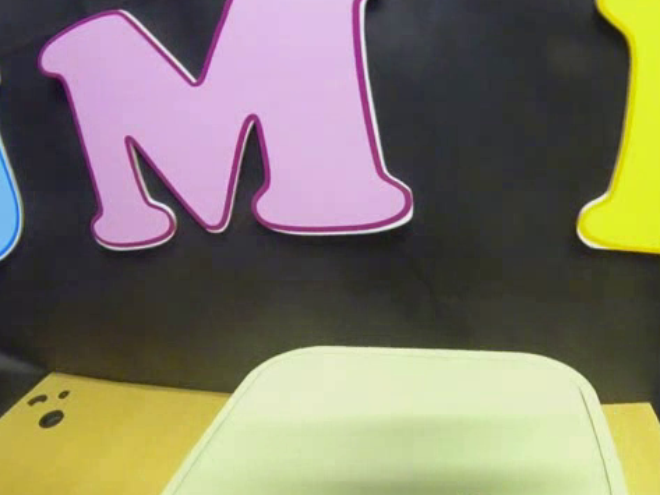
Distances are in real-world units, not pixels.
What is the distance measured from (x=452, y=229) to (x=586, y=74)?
0.654 ft

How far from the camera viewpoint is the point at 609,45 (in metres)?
0.271

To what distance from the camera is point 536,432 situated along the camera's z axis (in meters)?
0.180

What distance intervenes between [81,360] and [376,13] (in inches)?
28.24

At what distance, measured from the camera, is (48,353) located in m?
0.672

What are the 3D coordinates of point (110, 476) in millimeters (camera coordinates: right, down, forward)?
(-304, 331, 477)

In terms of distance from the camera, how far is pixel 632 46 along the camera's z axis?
0.862 feet

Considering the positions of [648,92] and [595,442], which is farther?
[648,92]

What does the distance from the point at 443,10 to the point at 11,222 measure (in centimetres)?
54.2

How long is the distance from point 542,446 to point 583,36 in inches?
13.12

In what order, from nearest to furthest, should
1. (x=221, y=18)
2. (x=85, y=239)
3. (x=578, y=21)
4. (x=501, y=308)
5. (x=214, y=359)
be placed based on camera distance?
(x=578, y=21), (x=221, y=18), (x=501, y=308), (x=85, y=239), (x=214, y=359)

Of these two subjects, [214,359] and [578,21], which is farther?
[214,359]

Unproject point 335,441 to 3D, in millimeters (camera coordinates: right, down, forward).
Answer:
(2, 105, 197)

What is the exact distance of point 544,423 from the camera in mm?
186

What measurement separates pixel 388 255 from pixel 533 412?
9.62 inches

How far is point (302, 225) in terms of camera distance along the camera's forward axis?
41.4cm

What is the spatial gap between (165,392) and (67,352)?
19.4 cm

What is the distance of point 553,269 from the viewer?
1.275 feet

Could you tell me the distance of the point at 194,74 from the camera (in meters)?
0.357

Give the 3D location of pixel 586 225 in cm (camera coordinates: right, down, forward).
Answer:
(22.5, -3.2, 35.3)

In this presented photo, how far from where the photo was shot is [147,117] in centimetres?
38.4

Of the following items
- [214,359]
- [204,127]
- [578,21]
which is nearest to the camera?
[578,21]

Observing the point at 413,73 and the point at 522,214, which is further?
the point at 522,214
